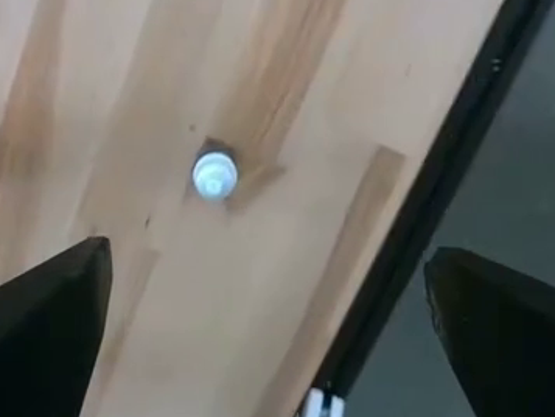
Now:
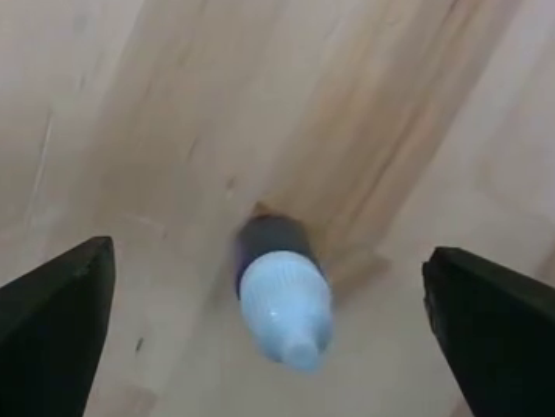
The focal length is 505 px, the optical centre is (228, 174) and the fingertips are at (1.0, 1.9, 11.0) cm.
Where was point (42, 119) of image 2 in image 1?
[89, 100]
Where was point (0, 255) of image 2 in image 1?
[68, 176]
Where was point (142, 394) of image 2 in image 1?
[150, 252]
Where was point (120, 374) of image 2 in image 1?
[136, 241]
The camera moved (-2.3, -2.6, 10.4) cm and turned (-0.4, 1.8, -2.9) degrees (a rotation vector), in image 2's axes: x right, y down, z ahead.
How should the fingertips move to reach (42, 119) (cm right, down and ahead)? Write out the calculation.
Same point in image 1: (89, 100)
Lens distortion: small
With the camera's turn undone = (89, 100) rotated by (0.4, -1.8, 2.9) degrees = (76, 88)
Disparity in x = 76 - 42 = 34 px
Pixels from centre = 76 - 228 = -152 px
Depth = (focal length * move right - pixels from centre * move ahead) / disparity = (505 * (-2.3) - (-152) * 10.4) / 34 = (-1161.5 - (-1580.8)) / 34 = 419.3 / 34 = 12.3 cm
Right of the camera = (x - centre x) * depth / focal length = (42 - 228) * 12.3 / 505 = -4.5 cm
Down from the camera = (y - centre y) * depth / focal length = (119 - 174) * 12.3 / 505 = -1.3 cm
Offset = (right, down, depth) - fingertips = (-4.5, -1.3, 12.3) - (1.0, 1.9, 11.0) = (-5.5, -3.2, 1.3) cm
Would closing now pinch that exact spot? no
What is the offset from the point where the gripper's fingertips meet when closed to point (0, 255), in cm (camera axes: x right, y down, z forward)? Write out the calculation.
Same point in image 1: (68, 176)
Lens distortion: small
With the camera's turn undone = (68, 176) rotated by (0.4, -1.8, 2.9) degrees = (51, 164)
Disparity in y = 164 - 255 = -91 px
Pixels from centre = 164 - 174 = -10 px
Depth = (focal length * move down - pixels from centre * move ahead) / disparity = (505 * (-2.6) - (-10) * 10.4) / (-91) = (-1313 - (-104)) / (-91) = -1209 / (-91) = 13.3 cm
Right of the camera = (x - centre x) * depth / focal length = (0 - 228) * 13.3 / 505 = -6.0 cm
Down from the camera = (y - centre y) * depth / focal length = (255 - 174) * 13.3 / 505 = 2.1 cm
Offset = (right, down, depth) - fingertips = (-6.0, 2.1, 13.3) - (1.0, 1.9, 11.0) = (-7.0, 0.2, 2.3) cm
Would closing now pinch that exact spot? no
